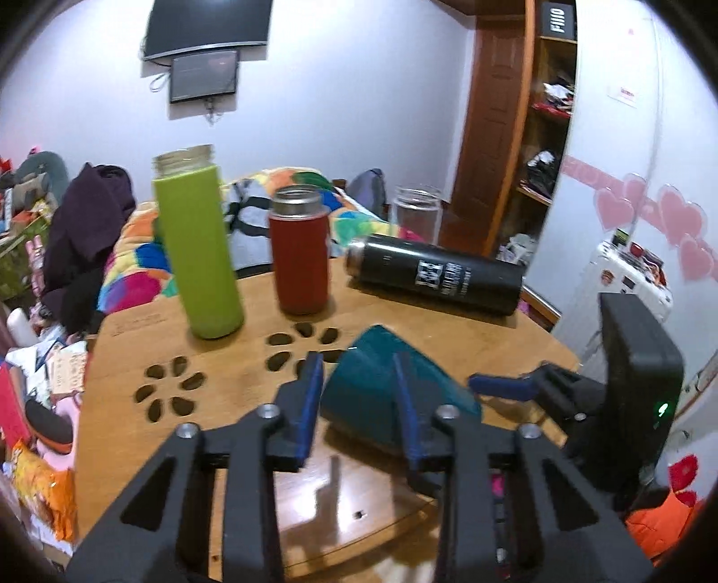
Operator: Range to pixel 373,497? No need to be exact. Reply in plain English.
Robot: 5 in.
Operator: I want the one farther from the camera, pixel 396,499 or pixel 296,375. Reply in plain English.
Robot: Pixel 296,375 is the more distant one.
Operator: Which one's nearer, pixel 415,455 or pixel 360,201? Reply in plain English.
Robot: That's pixel 415,455.
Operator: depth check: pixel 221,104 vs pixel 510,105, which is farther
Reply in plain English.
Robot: Pixel 510,105, I'd say.
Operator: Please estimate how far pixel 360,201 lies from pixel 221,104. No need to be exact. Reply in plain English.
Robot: The distance is about 45 in.
